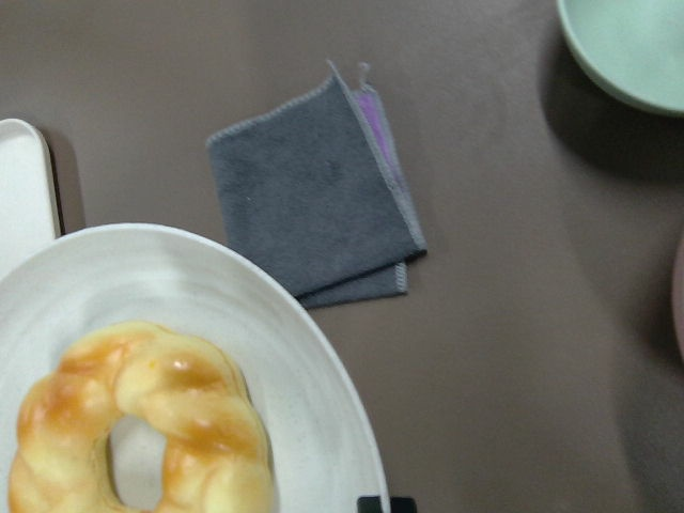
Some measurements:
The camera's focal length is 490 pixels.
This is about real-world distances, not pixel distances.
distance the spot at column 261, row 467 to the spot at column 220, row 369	38 mm.
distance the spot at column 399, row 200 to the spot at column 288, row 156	80 mm.
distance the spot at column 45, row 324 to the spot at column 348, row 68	233 mm.
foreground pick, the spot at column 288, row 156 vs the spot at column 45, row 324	The spot at column 45, row 324.
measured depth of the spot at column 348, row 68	326 mm.
